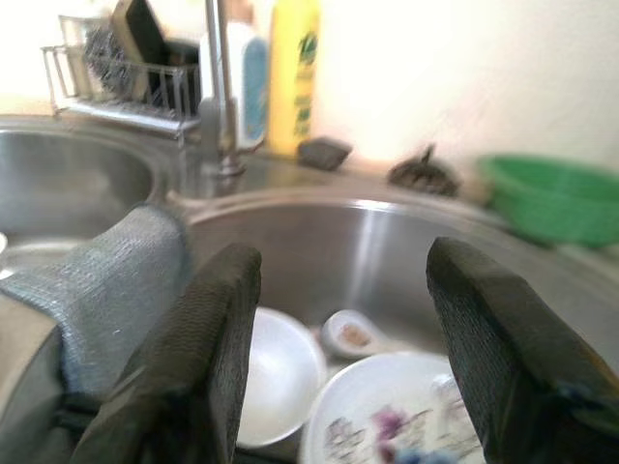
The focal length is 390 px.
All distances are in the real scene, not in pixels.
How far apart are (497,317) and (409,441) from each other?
314 millimetres

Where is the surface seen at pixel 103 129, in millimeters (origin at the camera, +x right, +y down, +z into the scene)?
(-252, -119, 484)

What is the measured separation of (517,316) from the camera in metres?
0.063

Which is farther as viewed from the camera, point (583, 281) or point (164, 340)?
point (583, 281)

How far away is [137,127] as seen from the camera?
0.475 metres

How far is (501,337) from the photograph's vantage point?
2.45 inches

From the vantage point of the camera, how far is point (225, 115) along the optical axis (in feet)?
1.193

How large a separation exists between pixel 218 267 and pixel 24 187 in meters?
0.538

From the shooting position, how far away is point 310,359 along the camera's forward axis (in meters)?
0.366

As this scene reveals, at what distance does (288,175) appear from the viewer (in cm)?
42.0

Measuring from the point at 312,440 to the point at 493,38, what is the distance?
39.5 cm

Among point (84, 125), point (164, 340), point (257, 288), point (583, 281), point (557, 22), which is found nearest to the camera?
point (164, 340)

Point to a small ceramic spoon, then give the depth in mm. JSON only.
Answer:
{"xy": [350, 333], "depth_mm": 396}

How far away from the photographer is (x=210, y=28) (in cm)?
34.1

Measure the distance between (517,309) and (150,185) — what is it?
38.7 cm

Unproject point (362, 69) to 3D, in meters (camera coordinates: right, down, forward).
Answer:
(0.058, -0.170, 0.426)

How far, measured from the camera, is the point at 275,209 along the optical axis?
372 millimetres

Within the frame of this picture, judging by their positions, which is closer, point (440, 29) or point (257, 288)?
point (257, 288)

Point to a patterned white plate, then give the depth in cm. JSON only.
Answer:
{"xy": [387, 416], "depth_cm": 34.1}
